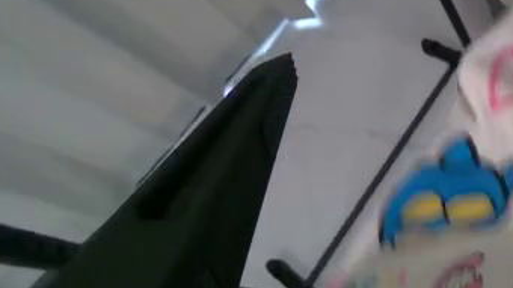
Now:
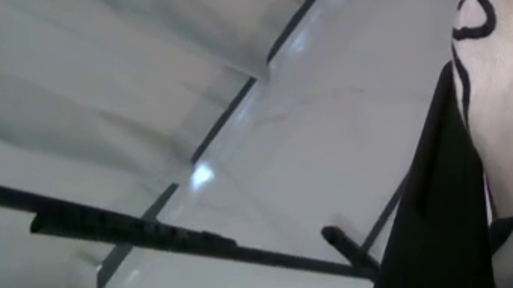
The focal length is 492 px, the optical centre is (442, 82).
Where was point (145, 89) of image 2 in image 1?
[92, 117]
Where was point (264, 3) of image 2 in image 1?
[222, 36]
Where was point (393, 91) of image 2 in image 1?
[346, 128]
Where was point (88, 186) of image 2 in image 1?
[18, 215]
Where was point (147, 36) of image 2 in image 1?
[99, 64]
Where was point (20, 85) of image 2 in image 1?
out of view
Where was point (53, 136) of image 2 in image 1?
out of view
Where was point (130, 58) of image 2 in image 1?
[80, 84]
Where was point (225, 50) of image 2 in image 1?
[179, 80]
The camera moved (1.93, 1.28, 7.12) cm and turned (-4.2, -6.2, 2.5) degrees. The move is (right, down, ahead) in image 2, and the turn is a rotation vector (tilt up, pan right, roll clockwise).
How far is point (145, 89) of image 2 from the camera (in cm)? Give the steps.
In image 1: (92, 117)
Lens distortion: too large to triangulate
Estimated depth ≈ 135.2 cm
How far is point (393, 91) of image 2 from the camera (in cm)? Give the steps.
In image 1: (346, 128)
Lens distortion: small
With the camera's turn undone = (346, 128) rotated by (4.2, 6.2, -2.5) degrees = (402, 94)
Shift in x = 402 − 393 = 9 px, too small to triangulate
Estimated depth ≈ 136.0 cm
